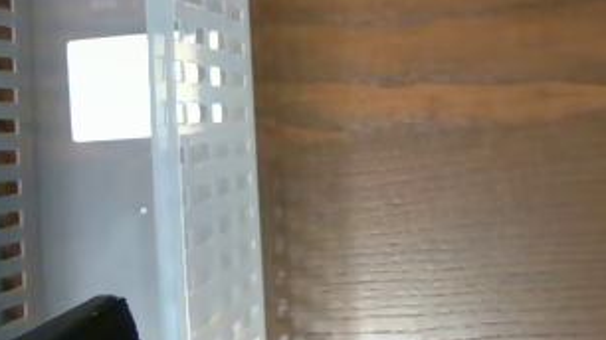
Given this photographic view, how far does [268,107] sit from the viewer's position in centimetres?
28.7

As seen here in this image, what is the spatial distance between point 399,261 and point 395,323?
2.6 cm

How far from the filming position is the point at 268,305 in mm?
294

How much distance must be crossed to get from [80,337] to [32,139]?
25.0cm

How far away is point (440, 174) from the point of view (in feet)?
0.872

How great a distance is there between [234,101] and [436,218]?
3.77 inches

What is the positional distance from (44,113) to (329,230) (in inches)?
5.58

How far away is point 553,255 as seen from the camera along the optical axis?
0.834 feet

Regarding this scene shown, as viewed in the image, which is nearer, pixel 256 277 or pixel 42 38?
pixel 256 277

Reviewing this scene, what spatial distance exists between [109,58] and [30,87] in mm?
41

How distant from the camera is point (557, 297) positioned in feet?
0.838

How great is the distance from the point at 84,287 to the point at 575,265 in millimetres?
218

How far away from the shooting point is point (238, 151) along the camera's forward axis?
26.8 centimetres

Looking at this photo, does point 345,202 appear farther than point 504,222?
Yes

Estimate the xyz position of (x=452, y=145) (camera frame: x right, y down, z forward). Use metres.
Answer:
(0.063, -0.010, 0.263)

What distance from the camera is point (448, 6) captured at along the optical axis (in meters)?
0.259

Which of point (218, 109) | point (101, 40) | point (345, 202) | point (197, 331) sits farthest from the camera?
point (101, 40)

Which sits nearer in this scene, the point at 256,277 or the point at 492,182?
the point at 492,182

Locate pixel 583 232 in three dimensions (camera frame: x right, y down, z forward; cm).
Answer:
(11.4, 2.6, 25.0)

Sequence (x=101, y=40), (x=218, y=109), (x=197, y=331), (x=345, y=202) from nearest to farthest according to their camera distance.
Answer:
(x=197, y=331) < (x=218, y=109) < (x=345, y=202) < (x=101, y=40)

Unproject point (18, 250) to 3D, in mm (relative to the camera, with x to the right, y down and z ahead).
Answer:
(-123, 34, 318)

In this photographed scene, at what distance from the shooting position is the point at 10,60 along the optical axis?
0.310m

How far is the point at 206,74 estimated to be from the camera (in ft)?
0.769
